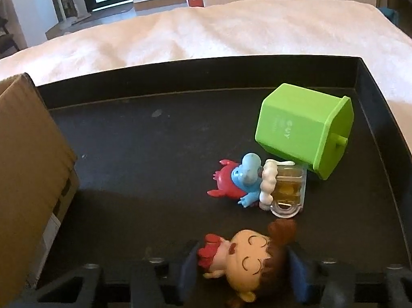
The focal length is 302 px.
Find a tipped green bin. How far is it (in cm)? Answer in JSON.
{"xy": [306, 135], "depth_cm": 17.6}
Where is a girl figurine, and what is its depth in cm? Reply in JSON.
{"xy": [249, 264], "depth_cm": 12.0}
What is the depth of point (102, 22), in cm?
229.3
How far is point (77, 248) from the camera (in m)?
0.17
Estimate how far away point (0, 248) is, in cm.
11.8
